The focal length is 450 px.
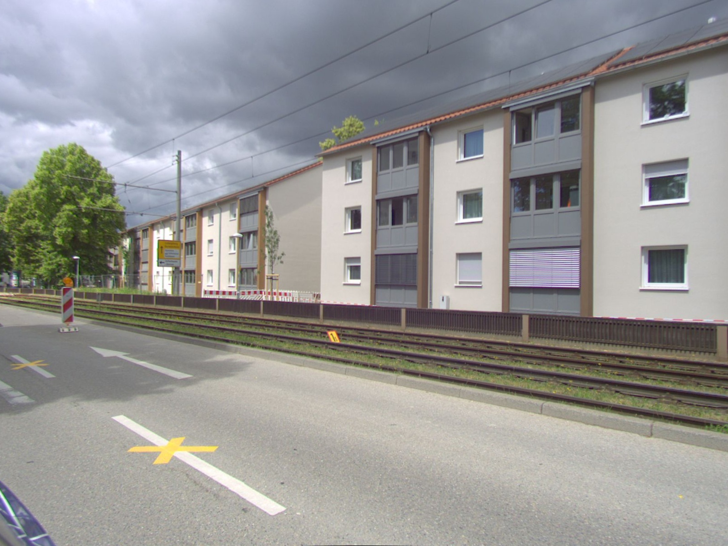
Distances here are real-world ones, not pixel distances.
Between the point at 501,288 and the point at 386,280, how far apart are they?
5.72 metres

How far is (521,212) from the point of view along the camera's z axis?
1712 centimetres

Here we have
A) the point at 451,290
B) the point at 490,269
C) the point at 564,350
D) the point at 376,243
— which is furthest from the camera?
the point at 376,243

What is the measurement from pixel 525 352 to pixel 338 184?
55.0 feet

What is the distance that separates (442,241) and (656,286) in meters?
8.18

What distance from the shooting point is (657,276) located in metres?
14.9

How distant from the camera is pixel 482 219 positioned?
19025 millimetres

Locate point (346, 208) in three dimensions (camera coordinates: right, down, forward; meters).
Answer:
(-0.92, -3.39, 24.32)

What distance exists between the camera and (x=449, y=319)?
1321 cm

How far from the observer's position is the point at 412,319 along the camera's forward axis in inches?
555

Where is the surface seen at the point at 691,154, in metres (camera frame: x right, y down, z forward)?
(10.00, -3.53, 13.86)

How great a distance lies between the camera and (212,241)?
129ft

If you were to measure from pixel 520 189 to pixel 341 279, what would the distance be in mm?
10476

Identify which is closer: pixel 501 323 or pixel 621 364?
pixel 621 364

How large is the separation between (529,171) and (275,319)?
1154 cm

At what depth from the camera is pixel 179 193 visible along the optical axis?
3082 cm

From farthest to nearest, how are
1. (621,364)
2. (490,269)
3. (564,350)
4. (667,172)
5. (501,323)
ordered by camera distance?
(490,269) > (667,172) > (501,323) > (564,350) > (621,364)

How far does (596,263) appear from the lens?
51.4 feet

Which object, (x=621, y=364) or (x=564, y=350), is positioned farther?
(x=564, y=350)

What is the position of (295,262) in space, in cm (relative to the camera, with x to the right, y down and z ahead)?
(-496, -72, 3304)

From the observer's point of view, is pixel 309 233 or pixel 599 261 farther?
pixel 309 233

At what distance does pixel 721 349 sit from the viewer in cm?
887

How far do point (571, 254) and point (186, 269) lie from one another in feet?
121
